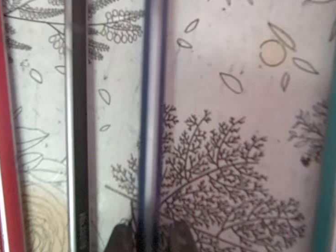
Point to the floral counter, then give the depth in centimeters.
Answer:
(261, 28), 8.9 centimeters

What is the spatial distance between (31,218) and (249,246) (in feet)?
0.242

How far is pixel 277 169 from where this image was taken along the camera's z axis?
0.097m

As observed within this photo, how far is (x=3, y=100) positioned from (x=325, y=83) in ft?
0.328

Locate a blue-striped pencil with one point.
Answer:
[154,61]

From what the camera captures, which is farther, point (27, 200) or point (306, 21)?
point (27, 200)

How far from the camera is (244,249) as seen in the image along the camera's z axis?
10.4 centimetres

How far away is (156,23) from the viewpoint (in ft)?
0.290

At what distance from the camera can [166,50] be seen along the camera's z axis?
0.306ft

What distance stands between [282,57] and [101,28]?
0.184ft

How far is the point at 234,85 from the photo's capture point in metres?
0.093

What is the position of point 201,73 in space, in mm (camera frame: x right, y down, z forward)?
(10, -16, 94)

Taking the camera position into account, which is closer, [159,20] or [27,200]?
[159,20]

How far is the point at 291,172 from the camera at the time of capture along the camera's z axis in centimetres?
9.7

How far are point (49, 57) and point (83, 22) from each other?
0.060ft

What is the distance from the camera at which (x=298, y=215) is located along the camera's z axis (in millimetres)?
100

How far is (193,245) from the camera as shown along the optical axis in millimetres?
89

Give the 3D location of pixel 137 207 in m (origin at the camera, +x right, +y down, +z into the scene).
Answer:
(-0.010, 0.024, 0.105)
